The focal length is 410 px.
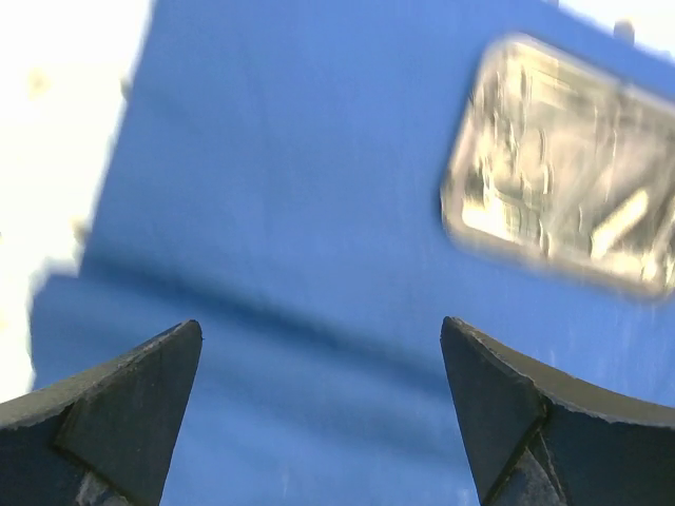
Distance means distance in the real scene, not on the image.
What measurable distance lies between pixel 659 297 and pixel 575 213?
121 mm

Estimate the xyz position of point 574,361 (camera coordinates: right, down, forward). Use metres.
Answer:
(0.204, 0.093, 0.361)

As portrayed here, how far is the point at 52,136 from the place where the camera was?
0.924ft

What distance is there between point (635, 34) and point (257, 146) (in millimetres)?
332

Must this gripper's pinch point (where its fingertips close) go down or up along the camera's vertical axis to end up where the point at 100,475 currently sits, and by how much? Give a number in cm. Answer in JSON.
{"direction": "down", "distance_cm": 2.1}

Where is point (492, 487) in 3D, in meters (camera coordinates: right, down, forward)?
(0.037, 0.058, 0.103)

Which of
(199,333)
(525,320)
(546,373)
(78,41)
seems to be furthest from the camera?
(525,320)

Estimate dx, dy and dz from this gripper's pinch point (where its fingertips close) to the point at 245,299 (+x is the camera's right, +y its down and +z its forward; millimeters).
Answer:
(-66, 8, 161)

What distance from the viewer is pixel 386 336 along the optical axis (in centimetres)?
32.8

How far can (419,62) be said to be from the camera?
31.7 centimetres

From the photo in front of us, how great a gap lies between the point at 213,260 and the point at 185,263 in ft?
0.067

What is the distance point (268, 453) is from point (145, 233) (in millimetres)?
195

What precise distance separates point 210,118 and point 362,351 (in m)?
0.210

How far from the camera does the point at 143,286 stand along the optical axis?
0.298 m

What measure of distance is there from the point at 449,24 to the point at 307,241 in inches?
7.98

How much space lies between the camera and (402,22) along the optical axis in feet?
1.027

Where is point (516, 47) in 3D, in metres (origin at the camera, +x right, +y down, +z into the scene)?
(0.138, -0.168, 0.327)

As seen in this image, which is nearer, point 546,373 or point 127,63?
point 546,373

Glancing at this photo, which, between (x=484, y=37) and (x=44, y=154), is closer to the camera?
(x=44, y=154)

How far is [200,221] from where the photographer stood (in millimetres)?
301

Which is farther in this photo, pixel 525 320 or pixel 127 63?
pixel 525 320

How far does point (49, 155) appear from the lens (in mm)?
282

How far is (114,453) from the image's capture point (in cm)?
8.9

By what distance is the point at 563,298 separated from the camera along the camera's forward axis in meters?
0.355

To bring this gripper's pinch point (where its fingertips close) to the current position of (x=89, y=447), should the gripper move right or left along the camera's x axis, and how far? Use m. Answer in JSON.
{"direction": "left", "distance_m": 0.042}

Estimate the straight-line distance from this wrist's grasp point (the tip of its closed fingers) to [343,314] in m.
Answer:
0.174

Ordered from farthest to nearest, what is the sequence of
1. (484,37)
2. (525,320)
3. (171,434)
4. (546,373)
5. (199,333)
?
1. (525,320)
2. (484,37)
3. (199,333)
4. (171,434)
5. (546,373)
